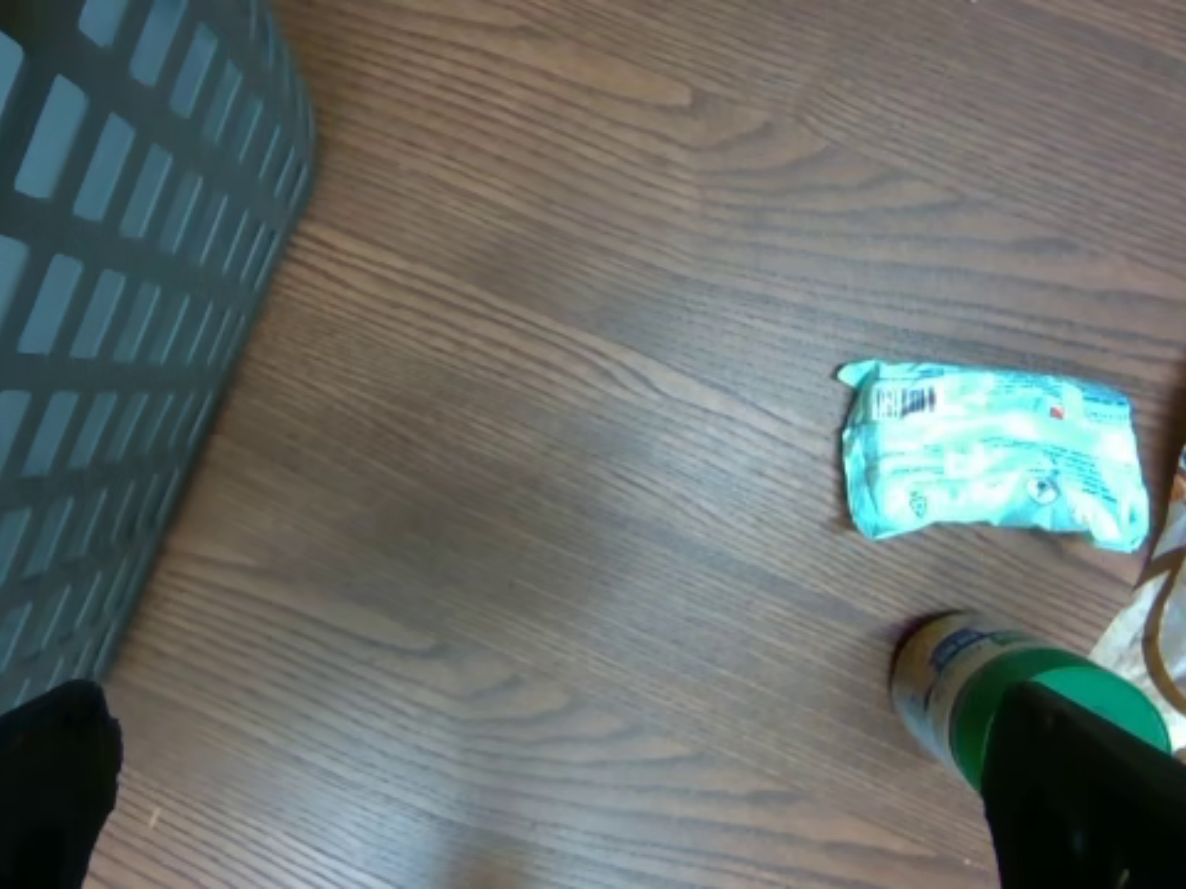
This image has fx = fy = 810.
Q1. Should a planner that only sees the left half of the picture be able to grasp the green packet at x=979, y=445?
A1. No.

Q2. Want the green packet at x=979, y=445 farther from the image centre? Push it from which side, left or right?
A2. Left.

